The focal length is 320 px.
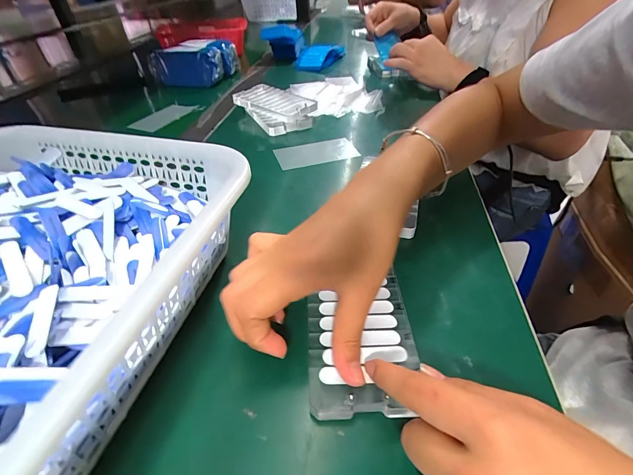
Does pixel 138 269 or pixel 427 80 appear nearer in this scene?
pixel 138 269

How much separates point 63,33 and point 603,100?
1.521 metres

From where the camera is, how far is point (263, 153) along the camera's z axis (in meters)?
0.420

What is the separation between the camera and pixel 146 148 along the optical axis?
26.9cm

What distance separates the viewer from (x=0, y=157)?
0.938ft

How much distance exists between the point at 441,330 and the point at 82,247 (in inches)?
10.28

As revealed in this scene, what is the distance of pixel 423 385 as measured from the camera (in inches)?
5.87

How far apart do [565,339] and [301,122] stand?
0.413 meters

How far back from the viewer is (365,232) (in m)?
0.189

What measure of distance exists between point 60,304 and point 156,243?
6.7 cm

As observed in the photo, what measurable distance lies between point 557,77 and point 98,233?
37.0 centimetres

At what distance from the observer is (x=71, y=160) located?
29.1 cm

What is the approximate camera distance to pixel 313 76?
674 mm

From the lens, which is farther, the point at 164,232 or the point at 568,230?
the point at 568,230

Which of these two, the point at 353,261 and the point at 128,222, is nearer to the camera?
the point at 353,261

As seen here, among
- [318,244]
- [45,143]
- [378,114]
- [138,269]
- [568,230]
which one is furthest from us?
[568,230]

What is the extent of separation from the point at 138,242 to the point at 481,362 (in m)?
0.253

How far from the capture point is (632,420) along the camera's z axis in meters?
0.234

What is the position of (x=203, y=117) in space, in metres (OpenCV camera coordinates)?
(-0.177, -0.188, 0.506)

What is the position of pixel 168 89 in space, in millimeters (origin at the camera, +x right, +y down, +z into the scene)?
(-292, -291, 637)

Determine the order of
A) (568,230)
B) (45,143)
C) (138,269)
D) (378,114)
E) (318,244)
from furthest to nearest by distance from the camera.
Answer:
(568,230)
(378,114)
(45,143)
(138,269)
(318,244)

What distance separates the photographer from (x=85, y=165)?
290mm

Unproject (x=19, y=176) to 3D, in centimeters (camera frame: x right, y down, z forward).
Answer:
(-25.1, -5.1, 27.3)
